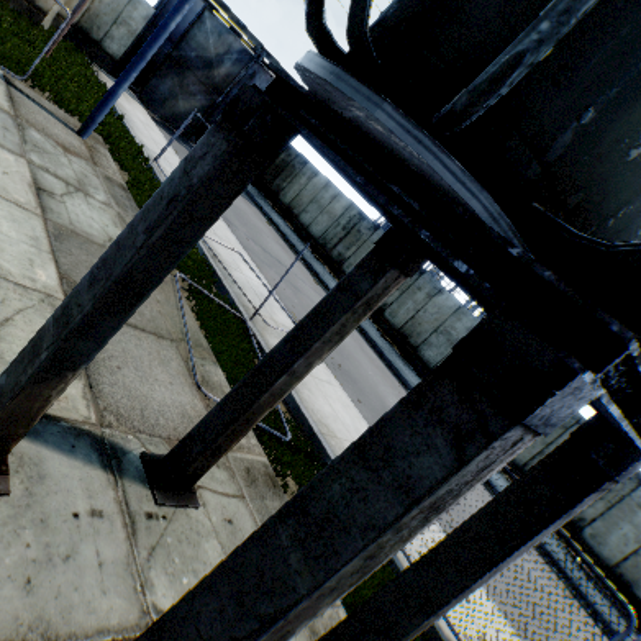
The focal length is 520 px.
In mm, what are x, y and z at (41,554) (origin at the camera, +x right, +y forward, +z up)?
(-2078, 3818, -1717)

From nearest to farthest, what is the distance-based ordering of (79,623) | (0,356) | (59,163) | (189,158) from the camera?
(189,158), (79,623), (0,356), (59,163)

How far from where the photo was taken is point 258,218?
24741 mm

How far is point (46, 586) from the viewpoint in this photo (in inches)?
145

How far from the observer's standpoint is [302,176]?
31.0 meters

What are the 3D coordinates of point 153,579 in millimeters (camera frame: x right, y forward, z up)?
(-1443, 4510, -2160)

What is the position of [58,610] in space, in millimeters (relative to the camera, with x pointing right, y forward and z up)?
(-1845, 3648, -2000)

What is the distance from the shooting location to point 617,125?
2344 millimetres

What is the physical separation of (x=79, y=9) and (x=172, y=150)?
265 inches

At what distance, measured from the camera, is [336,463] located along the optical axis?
6.77 feet

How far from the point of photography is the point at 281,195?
103 ft

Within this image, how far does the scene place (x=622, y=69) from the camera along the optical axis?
210cm

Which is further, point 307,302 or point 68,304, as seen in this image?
point 307,302

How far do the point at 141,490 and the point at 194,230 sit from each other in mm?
3051

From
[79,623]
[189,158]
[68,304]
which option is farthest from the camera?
[79,623]

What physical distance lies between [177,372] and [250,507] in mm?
2102

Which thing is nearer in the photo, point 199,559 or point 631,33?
point 631,33

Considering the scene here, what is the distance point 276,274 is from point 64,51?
36.5ft

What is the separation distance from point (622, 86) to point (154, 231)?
246 cm

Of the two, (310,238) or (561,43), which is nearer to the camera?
(561,43)

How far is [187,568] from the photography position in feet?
16.2

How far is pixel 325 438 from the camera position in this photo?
9915 millimetres

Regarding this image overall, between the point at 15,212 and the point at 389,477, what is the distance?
7189mm
